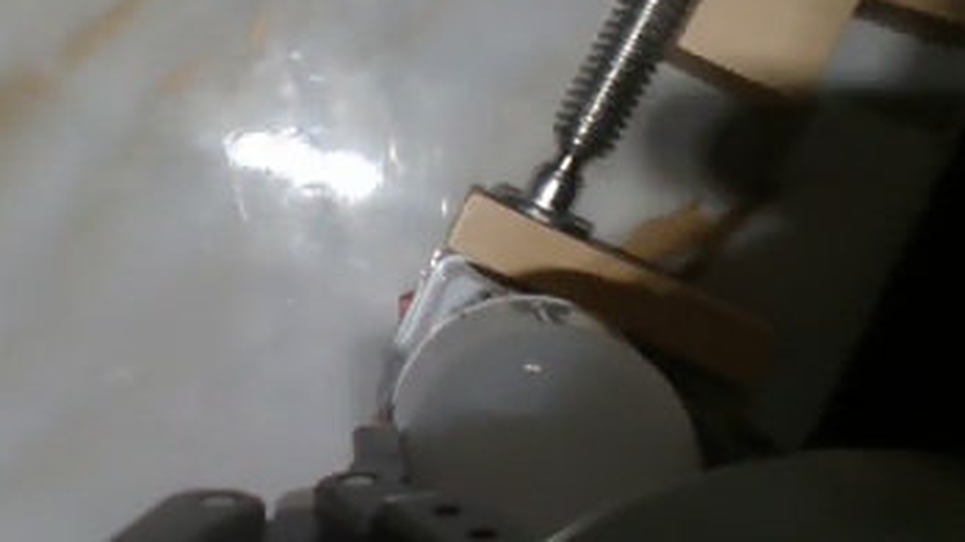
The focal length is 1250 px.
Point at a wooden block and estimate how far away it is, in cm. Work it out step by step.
Position in the image: (565, 266)
Edges: (460, 218), (767, 359)
Span in the image = sqrt((767 - 460)^2 + (359 - 218)^2) = 338 px
Real span ≈ 7.6 cm
Distance from the camera = focal length * real span / span in the image = 1250 * 7.6 / 338 = 28.1 cm
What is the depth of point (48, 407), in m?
0.321
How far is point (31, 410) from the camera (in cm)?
32.2
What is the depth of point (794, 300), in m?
0.302
